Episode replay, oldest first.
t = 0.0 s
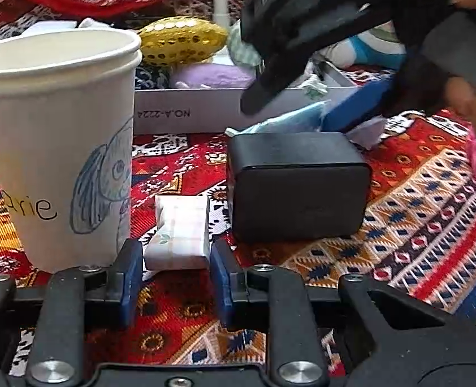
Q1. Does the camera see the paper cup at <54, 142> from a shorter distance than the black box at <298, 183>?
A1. yes

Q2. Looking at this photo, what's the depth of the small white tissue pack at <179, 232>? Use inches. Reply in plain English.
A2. About 6.3 inches from the camera.

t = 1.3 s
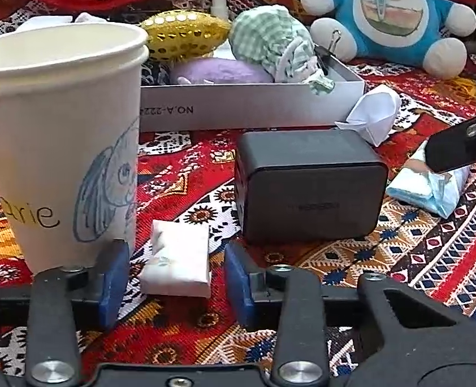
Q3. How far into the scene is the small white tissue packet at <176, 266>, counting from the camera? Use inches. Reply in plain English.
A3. It's 5.9 inches away.

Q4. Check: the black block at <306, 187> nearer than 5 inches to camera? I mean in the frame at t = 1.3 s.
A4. no

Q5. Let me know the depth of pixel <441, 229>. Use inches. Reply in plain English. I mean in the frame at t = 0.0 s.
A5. Roughly 8.4 inches from the viewpoint.

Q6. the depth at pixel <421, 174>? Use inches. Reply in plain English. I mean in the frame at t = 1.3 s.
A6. 9.1 inches or so.

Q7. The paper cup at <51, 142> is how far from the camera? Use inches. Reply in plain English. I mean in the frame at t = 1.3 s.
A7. Its depth is about 4.9 inches.

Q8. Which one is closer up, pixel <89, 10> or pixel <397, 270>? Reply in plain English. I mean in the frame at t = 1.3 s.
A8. Going with pixel <397, 270>.

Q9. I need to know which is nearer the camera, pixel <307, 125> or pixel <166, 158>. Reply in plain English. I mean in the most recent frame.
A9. Looks like pixel <166, 158>.

